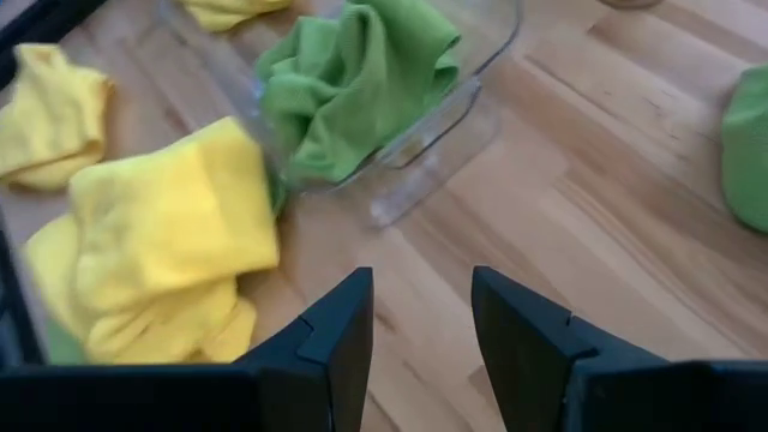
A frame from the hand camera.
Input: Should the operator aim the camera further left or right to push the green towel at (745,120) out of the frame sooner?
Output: left
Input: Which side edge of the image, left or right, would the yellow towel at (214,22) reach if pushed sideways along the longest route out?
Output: right
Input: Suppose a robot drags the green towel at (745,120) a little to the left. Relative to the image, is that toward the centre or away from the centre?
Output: toward the centre
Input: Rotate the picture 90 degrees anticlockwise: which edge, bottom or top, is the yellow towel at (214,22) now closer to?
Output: bottom
